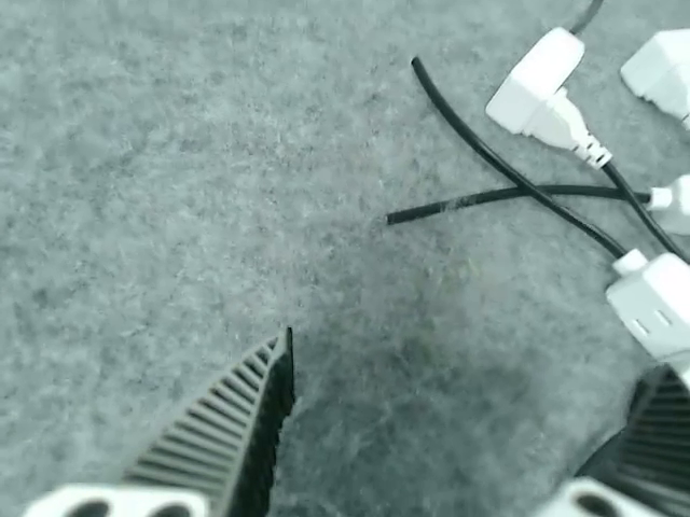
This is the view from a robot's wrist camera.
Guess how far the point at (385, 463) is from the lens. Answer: 155 mm.
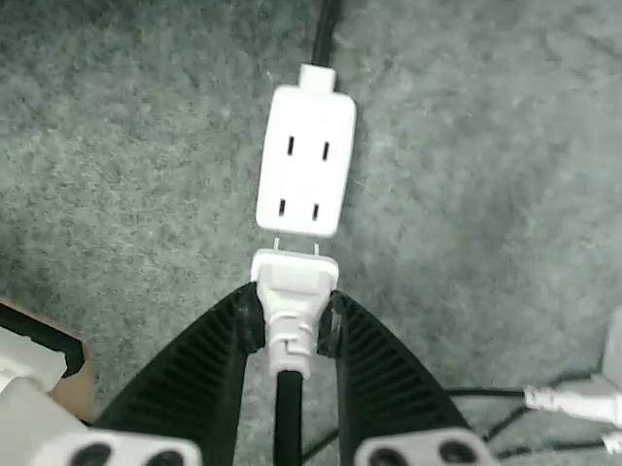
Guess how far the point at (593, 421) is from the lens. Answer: 229 mm.
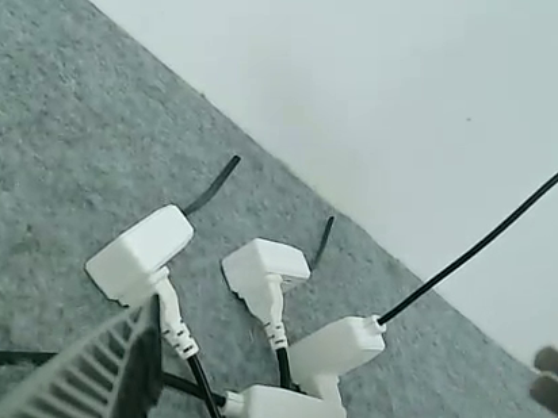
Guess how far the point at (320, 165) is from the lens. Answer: 498 mm.
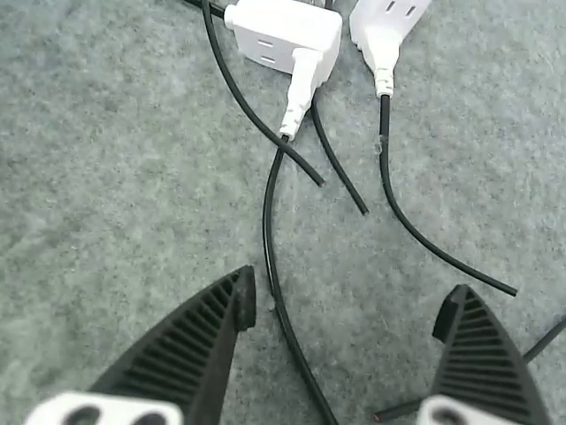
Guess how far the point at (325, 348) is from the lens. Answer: 164 mm.
